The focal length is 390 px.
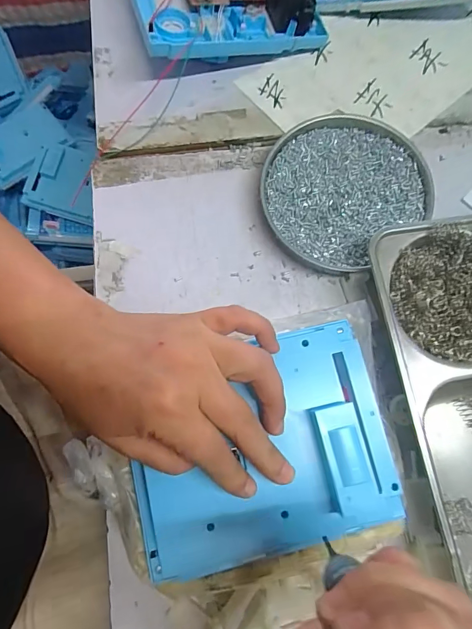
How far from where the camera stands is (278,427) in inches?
9.21

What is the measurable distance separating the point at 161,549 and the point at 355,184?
309 mm

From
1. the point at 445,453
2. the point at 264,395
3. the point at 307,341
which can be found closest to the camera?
the point at 264,395

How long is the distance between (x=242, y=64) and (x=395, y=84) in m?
0.142

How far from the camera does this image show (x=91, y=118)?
0.852 meters

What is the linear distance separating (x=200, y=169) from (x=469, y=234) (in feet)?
0.739

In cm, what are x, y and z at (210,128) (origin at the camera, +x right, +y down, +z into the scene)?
(-2.3, -16.5, 34.6)

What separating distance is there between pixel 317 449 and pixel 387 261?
0.468 ft

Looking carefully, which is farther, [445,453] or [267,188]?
[267,188]

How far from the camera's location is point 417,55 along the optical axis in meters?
0.366

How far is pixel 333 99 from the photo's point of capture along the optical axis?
353mm

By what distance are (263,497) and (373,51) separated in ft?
1.312

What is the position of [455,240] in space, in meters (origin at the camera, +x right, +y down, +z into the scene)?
(0.164, -0.055, 0.291)

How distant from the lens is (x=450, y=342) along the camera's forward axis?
278 mm

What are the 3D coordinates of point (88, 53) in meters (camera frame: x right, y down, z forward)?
(-0.405, -0.716, 1.070)

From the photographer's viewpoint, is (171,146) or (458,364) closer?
(458,364)

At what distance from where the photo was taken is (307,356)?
10.03 inches

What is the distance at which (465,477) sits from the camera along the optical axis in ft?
0.931

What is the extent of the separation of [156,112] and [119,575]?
1.211ft

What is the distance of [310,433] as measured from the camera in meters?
0.242

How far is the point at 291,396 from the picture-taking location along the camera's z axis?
24.8 cm

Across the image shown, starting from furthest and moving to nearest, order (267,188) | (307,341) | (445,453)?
(267,188), (445,453), (307,341)

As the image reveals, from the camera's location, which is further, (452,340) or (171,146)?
(171,146)
